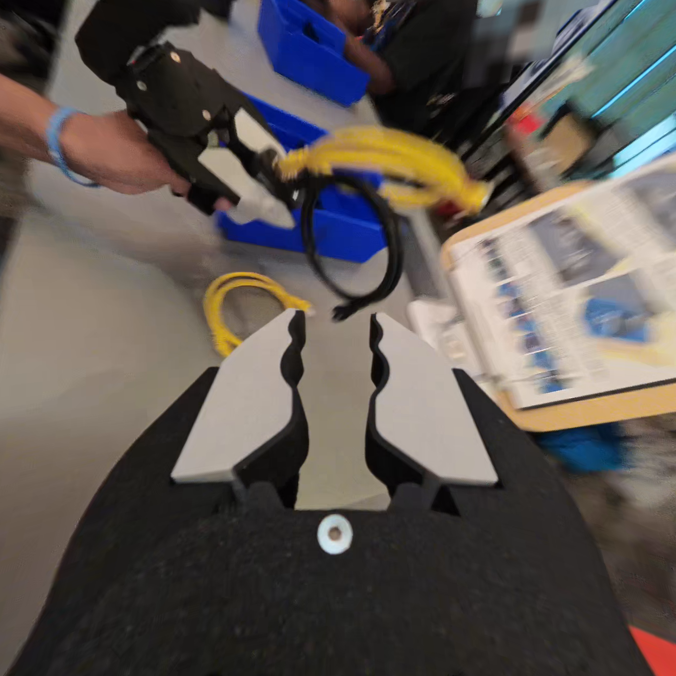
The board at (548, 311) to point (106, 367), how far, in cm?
The real-world distance between the board at (548, 311) and point (106, 367) is approximately 54.7 centimeters.
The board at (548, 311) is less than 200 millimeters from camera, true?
no
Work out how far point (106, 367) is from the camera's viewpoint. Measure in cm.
Point (106, 367) appears at a camera distance of 28.5 centimeters.
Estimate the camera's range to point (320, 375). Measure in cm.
Point (320, 375) is at a depth of 40.7 centimeters.
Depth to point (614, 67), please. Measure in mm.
Point (614, 67) is at a depth of 4544 millimeters.
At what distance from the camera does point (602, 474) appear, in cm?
From the lens, point (602, 474) is about 199.2 centimeters away.
